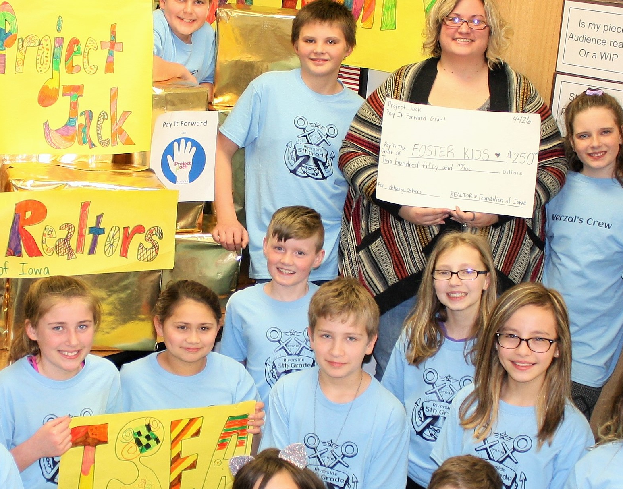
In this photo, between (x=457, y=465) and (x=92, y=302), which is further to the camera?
(x=92, y=302)

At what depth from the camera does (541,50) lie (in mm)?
3695

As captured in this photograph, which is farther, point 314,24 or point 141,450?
point 314,24

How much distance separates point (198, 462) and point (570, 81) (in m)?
1.78

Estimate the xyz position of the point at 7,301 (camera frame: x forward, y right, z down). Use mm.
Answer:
(3211, -909, 170)

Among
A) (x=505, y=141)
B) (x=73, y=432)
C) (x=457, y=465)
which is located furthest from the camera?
(x=505, y=141)

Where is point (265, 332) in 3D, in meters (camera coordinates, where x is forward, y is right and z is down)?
(3.04, -0.13, 0.25)

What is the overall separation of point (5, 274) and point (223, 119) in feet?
2.86

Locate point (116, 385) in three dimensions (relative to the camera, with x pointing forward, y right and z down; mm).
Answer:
(2884, -521, 377)

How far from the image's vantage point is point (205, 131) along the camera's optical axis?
3.40 metres

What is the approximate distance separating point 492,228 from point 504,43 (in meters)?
0.52

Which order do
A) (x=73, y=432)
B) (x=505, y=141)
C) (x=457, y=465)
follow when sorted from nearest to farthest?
(x=457, y=465) < (x=73, y=432) < (x=505, y=141)

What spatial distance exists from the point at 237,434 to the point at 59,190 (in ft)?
2.84

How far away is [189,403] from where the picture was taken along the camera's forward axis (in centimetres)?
288

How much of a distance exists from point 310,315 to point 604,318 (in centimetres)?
97

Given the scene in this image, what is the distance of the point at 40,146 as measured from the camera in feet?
10.4

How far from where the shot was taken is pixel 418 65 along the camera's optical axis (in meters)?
3.23

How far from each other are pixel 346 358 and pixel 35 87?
1.25 meters

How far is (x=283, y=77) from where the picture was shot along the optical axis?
3.34m

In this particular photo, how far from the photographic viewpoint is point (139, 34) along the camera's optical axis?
3.27 metres

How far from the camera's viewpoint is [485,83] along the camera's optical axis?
3197mm

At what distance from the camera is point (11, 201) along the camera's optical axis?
119 inches
